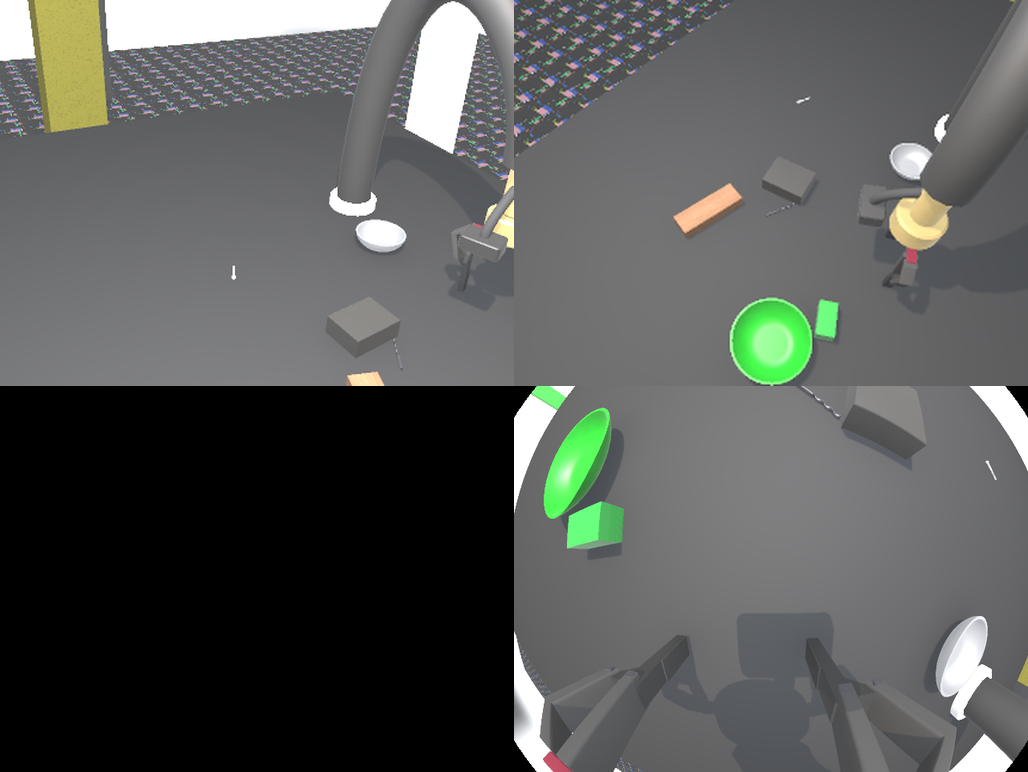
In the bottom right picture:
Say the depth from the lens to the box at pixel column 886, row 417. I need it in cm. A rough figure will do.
8cm.
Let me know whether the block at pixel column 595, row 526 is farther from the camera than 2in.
Yes.
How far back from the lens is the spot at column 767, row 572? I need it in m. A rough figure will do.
0.12m.
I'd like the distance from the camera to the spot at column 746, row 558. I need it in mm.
117mm.
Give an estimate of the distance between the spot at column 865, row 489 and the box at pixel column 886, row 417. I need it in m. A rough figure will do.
0.06m.
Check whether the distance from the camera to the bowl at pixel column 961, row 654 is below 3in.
No.
